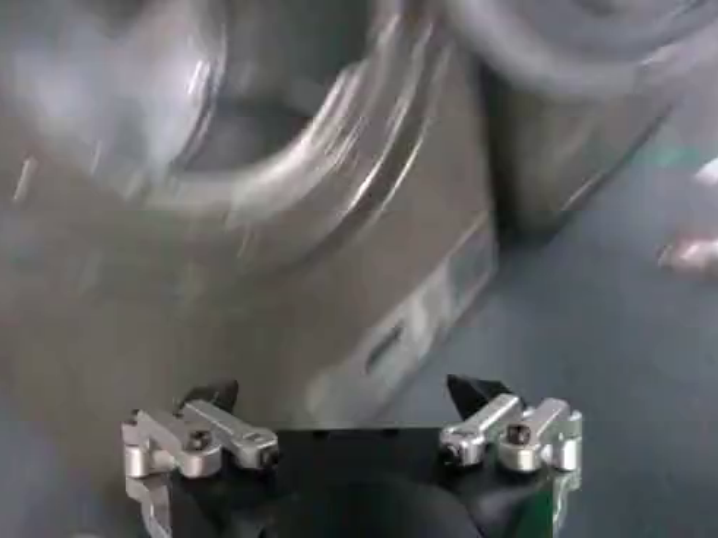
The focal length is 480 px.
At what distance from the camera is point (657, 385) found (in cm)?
63.0

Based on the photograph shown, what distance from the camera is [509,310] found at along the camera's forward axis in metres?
0.81

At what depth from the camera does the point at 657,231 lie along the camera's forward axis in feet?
2.78

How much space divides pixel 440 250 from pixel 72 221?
49.3 cm

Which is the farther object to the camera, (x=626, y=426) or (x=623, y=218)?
(x=623, y=218)

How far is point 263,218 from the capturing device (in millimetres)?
510

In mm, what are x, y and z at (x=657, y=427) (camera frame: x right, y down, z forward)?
(348, 186, 583)

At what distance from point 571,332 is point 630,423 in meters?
0.17

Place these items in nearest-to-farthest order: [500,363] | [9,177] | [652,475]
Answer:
[9,177]
[652,475]
[500,363]

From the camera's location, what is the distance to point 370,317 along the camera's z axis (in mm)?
650

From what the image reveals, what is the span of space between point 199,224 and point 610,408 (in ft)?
1.78

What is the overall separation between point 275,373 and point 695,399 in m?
0.50

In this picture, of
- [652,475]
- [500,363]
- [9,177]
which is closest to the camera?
[9,177]

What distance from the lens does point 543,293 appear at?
32.26 inches

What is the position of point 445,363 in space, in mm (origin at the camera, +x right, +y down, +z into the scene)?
(132, 146, 757)

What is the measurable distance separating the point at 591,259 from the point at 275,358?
583 millimetres

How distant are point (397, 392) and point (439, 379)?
67 millimetres

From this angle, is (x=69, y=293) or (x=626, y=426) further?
(x=626, y=426)

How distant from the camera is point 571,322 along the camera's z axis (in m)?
0.75

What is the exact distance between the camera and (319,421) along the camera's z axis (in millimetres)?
629

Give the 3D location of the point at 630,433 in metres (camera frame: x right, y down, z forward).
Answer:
(0.320, 0.195, 0.587)

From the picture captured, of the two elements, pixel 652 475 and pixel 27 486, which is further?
pixel 27 486

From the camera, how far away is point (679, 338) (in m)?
0.68
